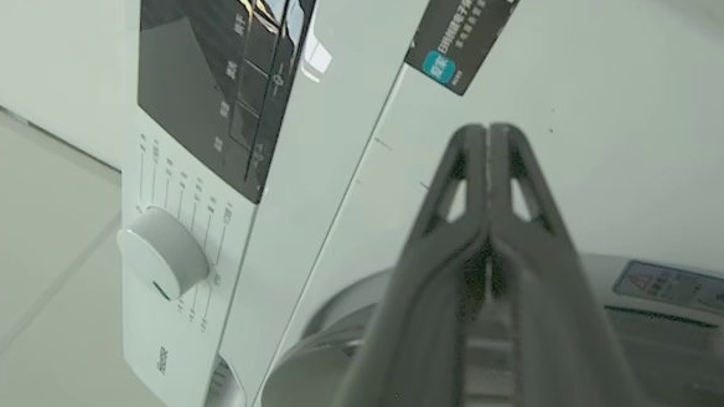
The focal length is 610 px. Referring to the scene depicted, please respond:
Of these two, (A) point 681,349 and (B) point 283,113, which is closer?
(A) point 681,349

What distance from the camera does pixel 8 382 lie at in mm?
1095

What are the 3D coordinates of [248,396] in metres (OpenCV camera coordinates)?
(-0.081, 0.140, 0.502)

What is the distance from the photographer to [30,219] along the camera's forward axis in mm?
1281

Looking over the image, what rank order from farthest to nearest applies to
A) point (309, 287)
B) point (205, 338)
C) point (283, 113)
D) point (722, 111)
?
point (205, 338), point (309, 287), point (283, 113), point (722, 111)

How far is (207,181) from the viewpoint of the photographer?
0.333 m

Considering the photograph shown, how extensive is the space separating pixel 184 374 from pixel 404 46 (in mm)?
397

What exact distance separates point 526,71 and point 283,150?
126 millimetres

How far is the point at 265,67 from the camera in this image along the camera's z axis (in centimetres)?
25.2

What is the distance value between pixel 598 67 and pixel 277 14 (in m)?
0.120

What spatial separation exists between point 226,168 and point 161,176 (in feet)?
0.204

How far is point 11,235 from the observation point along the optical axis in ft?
4.111

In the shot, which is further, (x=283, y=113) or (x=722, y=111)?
(x=283, y=113)

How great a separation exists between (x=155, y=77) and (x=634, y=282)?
0.231 meters

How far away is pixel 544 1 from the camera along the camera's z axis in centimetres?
17.2

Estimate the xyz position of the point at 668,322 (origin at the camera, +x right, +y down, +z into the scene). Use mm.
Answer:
(117, 47, 229)

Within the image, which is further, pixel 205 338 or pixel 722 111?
pixel 205 338

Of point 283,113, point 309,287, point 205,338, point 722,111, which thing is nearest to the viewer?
point 722,111

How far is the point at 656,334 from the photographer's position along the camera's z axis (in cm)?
22.3

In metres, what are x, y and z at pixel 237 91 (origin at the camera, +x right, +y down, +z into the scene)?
(-0.053, -0.049, 0.272)

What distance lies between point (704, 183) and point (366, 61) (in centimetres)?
12.7

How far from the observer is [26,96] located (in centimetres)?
139.7

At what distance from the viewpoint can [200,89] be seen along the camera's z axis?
286 millimetres
